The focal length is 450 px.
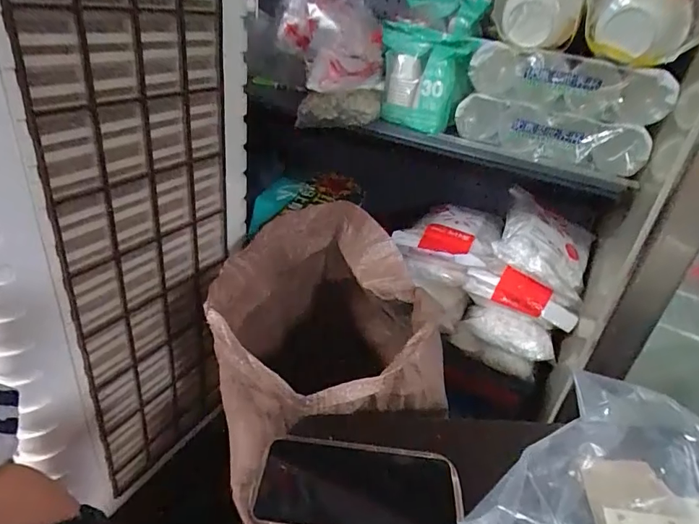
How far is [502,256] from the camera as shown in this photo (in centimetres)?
78.6

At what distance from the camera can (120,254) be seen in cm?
56.8

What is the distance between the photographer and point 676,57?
23.67 inches

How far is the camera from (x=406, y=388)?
0.47 m

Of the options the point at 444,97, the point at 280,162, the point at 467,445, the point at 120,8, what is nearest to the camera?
the point at 467,445

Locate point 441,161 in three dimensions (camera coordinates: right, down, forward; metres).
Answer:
(0.195, -0.214, 0.965)

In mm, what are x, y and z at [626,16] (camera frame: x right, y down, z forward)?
(364, -323, 595)

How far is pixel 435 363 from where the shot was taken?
1.587ft

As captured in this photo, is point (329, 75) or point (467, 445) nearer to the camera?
point (467, 445)

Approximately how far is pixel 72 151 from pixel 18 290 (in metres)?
0.15

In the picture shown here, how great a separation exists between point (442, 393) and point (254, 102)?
0.67m

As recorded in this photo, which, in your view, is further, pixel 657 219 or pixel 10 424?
pixel 657 219

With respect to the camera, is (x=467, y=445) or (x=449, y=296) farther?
(x=449, y=296)

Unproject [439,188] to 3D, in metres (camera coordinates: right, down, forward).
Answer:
(0.209, -0.171, 1.050)

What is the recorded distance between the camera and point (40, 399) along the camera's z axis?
1.812ft

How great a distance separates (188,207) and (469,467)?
0.50 meters

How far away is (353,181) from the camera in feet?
3.53

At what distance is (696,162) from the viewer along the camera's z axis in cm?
44.5

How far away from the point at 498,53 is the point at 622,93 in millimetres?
181

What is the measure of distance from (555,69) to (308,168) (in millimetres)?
578

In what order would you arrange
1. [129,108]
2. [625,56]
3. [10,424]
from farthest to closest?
[625,56], [129,108], [10,424]

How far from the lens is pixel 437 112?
0.73 m

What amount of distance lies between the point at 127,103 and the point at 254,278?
0.26 metres
